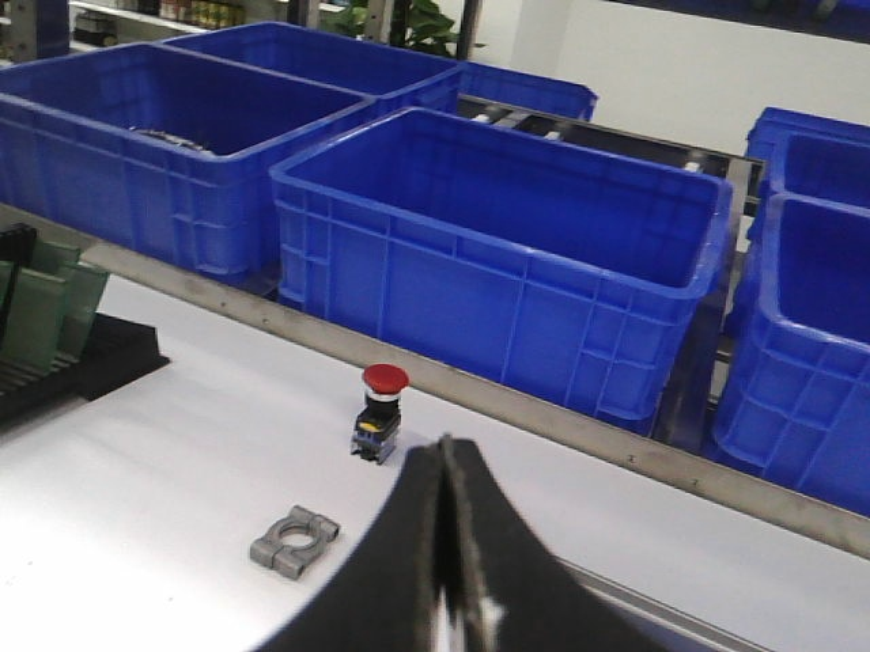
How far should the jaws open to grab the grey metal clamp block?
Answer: Around 5.0 cm.
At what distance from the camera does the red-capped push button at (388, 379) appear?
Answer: Around 54.3 cm.
